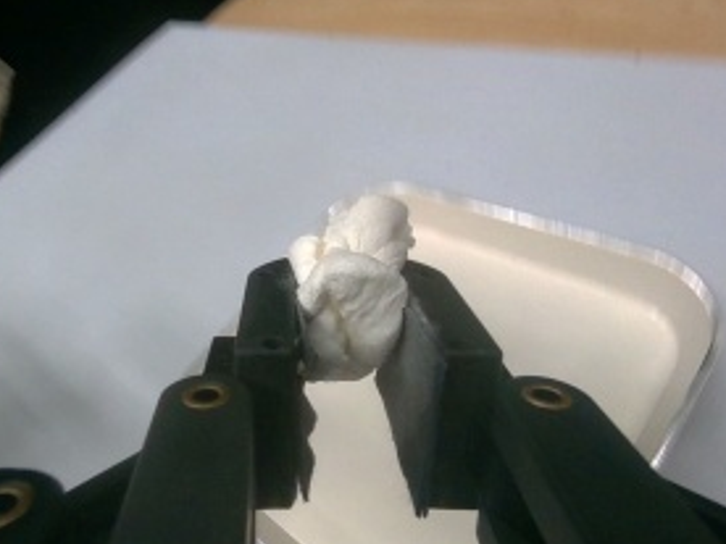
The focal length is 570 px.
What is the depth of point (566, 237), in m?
0.20
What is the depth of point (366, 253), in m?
0.10
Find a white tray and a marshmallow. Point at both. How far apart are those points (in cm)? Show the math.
White tray: at (595, 308), depth ≈ 20.0 cm
Marshmallow: at (345, 261), depth ≈ 9.4 cm
Difference across the image ≈ 10.0 cm
Depth difference = 20.0 - 9.4 = 10.6 cm
Total distance = sqrt(difference across the image^2 + depth difference^2) = sqrt(10.0^2 + 10.6^2) = 14.6 cm
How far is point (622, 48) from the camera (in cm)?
30.7
